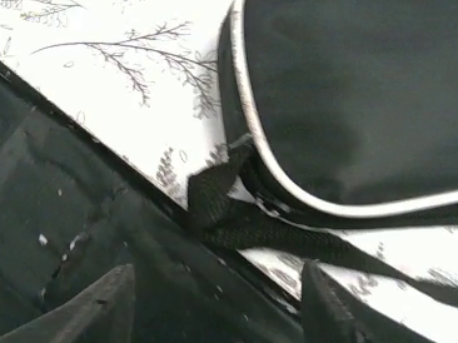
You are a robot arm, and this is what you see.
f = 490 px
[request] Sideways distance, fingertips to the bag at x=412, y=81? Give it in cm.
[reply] 6.2 centimetres to the right
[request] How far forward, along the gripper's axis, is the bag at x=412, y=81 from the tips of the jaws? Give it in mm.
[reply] around 53 millimetres
